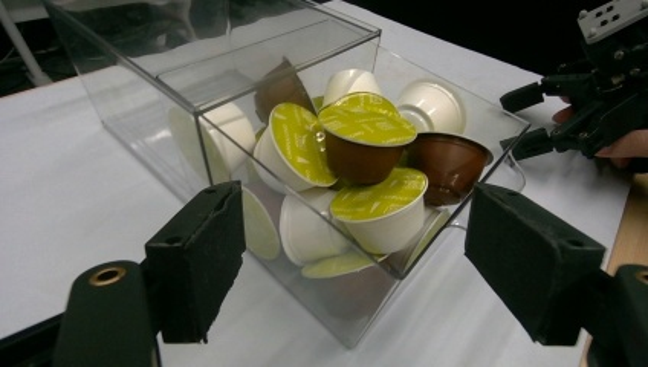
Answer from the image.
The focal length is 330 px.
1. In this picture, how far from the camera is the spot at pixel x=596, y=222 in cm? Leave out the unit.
31.5
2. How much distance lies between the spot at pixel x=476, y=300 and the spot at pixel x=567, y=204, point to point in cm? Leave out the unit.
15.2
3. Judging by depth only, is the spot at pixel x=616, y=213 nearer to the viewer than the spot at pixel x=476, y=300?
No.
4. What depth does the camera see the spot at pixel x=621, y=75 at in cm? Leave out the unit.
30.0
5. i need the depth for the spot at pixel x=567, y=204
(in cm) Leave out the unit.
33.0
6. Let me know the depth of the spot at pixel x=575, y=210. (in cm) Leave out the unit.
32.4
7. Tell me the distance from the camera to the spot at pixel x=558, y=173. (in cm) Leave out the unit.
36.0
